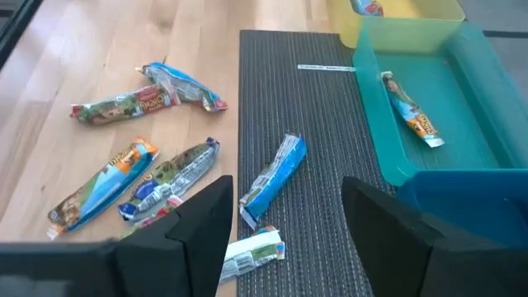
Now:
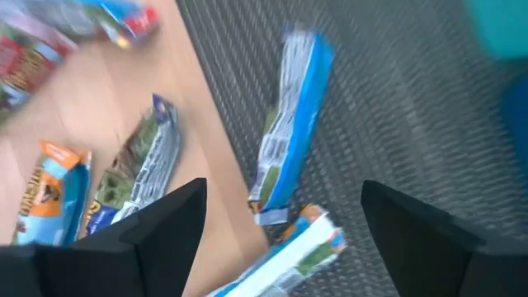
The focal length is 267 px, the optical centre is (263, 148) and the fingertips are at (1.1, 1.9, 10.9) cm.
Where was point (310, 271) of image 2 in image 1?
[258, 260]
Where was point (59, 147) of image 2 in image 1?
[146, 142]
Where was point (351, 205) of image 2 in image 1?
[294, 236]
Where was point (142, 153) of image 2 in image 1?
[190, 160]
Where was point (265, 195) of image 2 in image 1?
[249, 199]
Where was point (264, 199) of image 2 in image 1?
[248, 201]
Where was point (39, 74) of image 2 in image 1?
[155, 107]
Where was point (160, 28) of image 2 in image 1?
[226, 110]
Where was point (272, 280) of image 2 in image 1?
[234, 255]
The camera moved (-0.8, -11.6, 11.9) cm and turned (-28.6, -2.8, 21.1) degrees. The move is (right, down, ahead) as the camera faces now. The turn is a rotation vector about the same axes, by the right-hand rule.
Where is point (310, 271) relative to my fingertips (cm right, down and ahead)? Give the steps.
Same point in image 1: (258, 260)
Lens distortion: small
Corrected for the turn = (258, 260) rotated by (28.6, 2.8, -21.1) degrees = (285, 116)
Disparity in y = 116 − 271 = -155 px
Pixels from centre = 116 − 148 = -32 px
Depth = (focal length × move down − pixels from centre × move ahead) / disparity = (267 × (-11.6) − (-32) × 11.9) / (-155) = (-3097.2 − (-380.8)) / (-155) = -2716.4 / (-155) = 17.5 cm
Right of the camera = (x − centre x) × depth / focal length = (310 − 263) × 17.5 / 267 = 3.1 cm
Down from the camera = (y − centre y) × depth / focal length = (271 − 148) × 17.5 / 267 = 8.1 cm
Offset = (right, down, depth) − fingertips = (3.1, 8.1, 17.5) − (1.1, 1.9, 10.9) = (2.0, 6.2, 6.6) cm
Between the fingers? no
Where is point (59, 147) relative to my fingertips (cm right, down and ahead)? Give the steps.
Same point in image 1: (146, 142)
Lens distortion: small
Corrected for the turn = (146, 142) rotated by (28.6, 2.8, -21.1) degrees = (130, 48)
Disparity in y = 48 − 147 = -99 px
Pixels from centre = 48 − 148 = -100 px
Depth = (focal length × move down − pixels from centre × move ahead) / disparity = (267 × (-11.6) − (-100) × 11.9) / (-99) = (-3097.2 − (-1190)) / (-99) = -1907.2 / (-99) = 19.3 cm
Right of the camera ≈ -15.0 cm
Down from the camera ≈ -0.1 cm
Offset = (right, down, depth) − fingertips = (-15.0, -0.1, 19.3) − (1.1, 1.9, 10.9) = (-16.1, -2.0, 8.4) cm
Between the fingers? no
